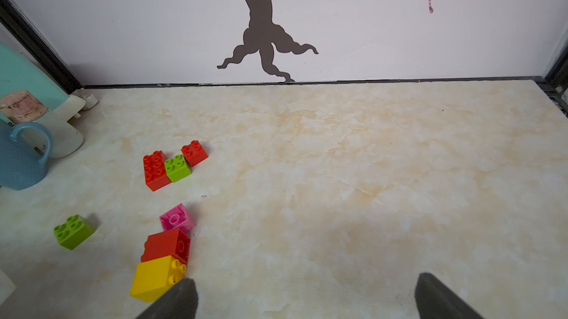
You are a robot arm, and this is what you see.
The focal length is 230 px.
**Question:** How much do the fingers need to go left or right to get in line with the green brick at pixel (74, 231)? Measure in centimeters. No need to be exact. Tell me briefly.
**Answer:** 32 cm to the left.

**Question:** How far forward, along the gripper's axis, is the green brick at pixel (74, 231) from the tips of the jaws? Measure in centimeters. No need to be exact. Answer in a sentence.
**Answer:** It's 18 cm.

